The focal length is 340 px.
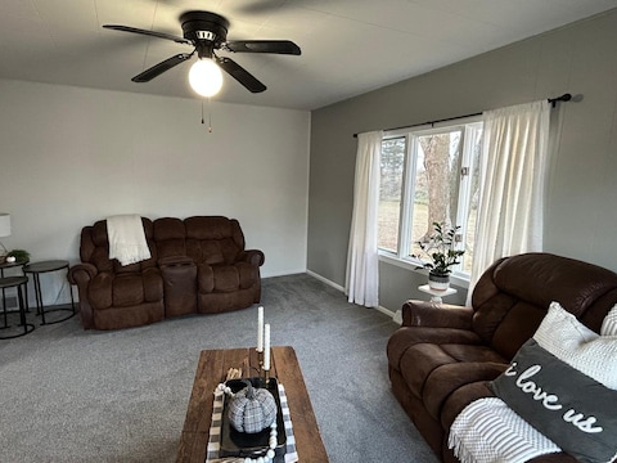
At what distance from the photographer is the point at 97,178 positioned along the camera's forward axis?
13.0ft

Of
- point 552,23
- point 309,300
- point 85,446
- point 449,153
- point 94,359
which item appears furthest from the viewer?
point 309,300

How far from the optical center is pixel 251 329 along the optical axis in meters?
3.46

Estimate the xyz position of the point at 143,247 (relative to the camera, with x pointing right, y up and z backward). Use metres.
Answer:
(-1.90, -0.18, -3.82)

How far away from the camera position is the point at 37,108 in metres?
3.57

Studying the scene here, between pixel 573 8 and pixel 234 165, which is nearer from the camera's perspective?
pixel 573 8

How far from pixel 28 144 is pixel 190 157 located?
1.76 m

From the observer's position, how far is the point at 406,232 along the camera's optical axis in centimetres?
382

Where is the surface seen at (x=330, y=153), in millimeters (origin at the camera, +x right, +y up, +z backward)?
(297, 1088, -4846)

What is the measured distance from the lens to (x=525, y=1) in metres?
1.97

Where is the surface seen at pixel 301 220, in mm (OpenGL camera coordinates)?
(-130, 172, -5434)

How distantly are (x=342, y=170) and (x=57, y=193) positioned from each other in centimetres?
347

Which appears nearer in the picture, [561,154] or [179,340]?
[561,154]

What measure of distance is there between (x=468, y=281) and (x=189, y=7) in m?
2.92

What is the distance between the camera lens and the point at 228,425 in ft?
4.64

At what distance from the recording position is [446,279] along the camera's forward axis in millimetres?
3019

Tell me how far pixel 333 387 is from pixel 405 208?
2061 millimetres

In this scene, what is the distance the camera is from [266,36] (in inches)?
94.7

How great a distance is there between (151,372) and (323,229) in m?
3.09

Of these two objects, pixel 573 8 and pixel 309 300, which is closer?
pixel 573 8

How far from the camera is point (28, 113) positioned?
354 centimetres

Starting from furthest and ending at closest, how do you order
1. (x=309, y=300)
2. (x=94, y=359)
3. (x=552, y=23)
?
(x=309, y=300), (x=94, y=359), (x=552, y=23)

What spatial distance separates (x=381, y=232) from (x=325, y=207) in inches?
43.0
